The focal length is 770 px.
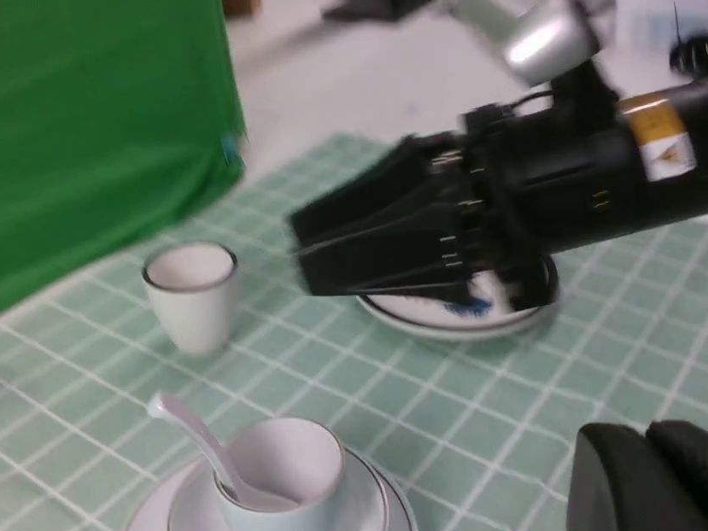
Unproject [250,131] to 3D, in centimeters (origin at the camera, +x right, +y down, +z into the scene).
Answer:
(-14.7, -19.0, 109.5)

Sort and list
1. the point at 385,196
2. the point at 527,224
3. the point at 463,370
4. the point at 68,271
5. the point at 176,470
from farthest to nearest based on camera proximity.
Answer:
the point at 68,271 → the point at 463,370 → the point at 176,470 → the point at 385,196 → the point at 527,224

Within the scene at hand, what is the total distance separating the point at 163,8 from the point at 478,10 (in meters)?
0.596

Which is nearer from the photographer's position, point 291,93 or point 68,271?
point 68,271

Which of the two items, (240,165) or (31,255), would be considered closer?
(31,255)

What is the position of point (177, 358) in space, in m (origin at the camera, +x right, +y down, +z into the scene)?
(-0.151, 0.080, 0.653)

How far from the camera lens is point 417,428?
22.72 inches

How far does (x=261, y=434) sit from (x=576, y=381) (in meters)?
0.287

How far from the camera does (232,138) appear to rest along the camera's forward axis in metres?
0.935

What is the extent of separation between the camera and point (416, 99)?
1.188 metres

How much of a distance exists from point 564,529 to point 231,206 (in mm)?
546

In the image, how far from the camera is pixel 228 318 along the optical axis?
632 mm

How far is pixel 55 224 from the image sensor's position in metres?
0.746

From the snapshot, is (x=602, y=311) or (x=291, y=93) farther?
(x=291, y=93)

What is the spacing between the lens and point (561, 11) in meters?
0.259

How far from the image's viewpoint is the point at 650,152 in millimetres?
308

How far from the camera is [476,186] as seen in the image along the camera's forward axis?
0.312 meters

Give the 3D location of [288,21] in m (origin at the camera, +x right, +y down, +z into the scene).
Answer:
(-0.135, -0.500, 1.594)

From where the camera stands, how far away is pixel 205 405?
604 mm

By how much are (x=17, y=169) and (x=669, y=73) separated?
100.0 cm

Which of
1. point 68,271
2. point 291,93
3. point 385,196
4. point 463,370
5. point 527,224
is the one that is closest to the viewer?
point 527,224

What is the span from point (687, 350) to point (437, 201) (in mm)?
435

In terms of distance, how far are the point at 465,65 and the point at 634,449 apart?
1275 millimetres
